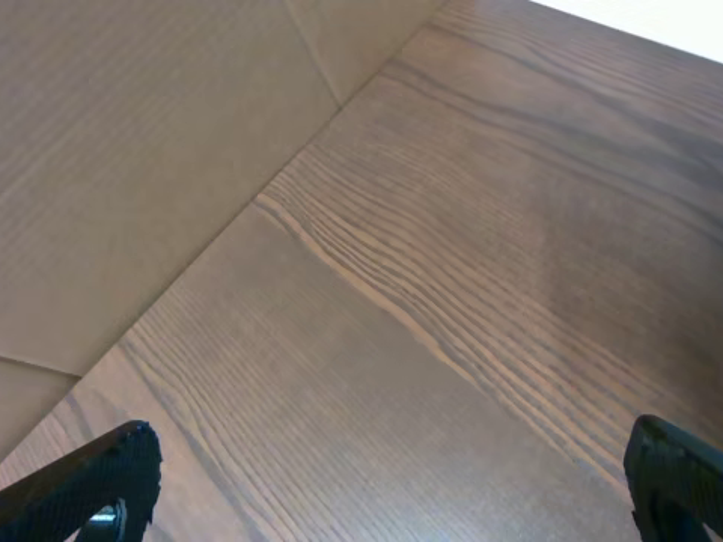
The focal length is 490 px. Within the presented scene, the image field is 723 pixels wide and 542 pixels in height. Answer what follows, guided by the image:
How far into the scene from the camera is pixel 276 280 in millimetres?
454

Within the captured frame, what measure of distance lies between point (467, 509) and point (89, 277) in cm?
35.8

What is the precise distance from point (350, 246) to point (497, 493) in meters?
0.23

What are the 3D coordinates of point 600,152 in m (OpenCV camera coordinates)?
(0.203, -0.101, 0.406)

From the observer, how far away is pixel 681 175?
37.6 centimetres

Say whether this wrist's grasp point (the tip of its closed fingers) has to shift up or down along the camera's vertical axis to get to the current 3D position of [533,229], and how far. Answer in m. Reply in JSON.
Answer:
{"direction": "up", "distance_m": 0.068}

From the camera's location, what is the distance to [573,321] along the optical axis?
0.36 meters

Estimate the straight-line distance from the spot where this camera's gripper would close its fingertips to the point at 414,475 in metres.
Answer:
0.28

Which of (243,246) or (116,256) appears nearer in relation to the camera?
(116,256)

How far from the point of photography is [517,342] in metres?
0.36

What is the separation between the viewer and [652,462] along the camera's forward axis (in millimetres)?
86

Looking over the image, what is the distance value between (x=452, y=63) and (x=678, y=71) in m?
0.21

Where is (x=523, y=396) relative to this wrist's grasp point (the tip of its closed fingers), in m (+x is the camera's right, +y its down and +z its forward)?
(0.113, 0.056, 0.251)

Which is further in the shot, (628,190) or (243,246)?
(243,246)

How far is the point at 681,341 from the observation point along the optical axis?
0.33 metres

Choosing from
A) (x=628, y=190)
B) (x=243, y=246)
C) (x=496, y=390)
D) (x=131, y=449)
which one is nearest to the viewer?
(x=131, y=449)

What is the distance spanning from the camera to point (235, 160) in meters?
0.46

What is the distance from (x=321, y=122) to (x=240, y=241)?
0.15m

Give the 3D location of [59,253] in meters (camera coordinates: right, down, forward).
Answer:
(-0.241, -0.014, 0.398)

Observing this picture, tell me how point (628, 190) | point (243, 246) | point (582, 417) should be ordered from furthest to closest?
point (243, 246)
point (628, 190)
point (582, 417)

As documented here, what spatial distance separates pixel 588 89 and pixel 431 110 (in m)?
0.14

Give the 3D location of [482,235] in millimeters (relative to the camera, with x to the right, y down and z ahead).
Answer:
(102, -30, 409)

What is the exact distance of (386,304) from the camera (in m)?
0.41

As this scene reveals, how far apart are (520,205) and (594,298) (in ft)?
0.33

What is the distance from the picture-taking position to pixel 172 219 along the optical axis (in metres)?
0.45

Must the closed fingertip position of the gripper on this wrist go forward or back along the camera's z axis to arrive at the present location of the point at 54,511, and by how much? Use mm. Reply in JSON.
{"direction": "back", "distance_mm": 25}

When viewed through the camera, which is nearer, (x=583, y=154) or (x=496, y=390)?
(x=496, y=390)
